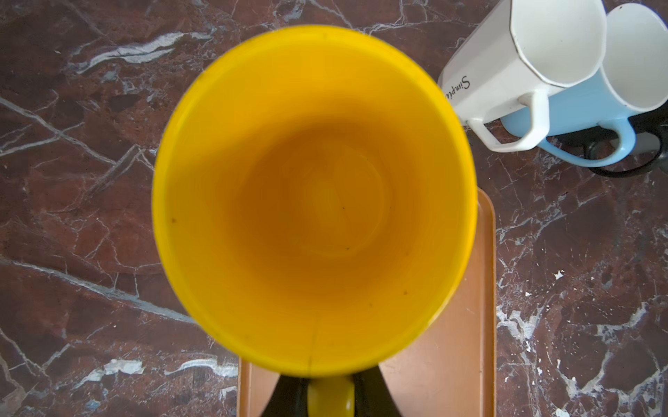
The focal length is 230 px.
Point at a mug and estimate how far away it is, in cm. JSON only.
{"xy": [546, 33], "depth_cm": 19.9}
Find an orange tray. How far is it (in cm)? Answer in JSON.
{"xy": [439, 375], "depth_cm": 25.8}
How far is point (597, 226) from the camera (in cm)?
30.5
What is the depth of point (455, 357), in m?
0.26
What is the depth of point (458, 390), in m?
0.26
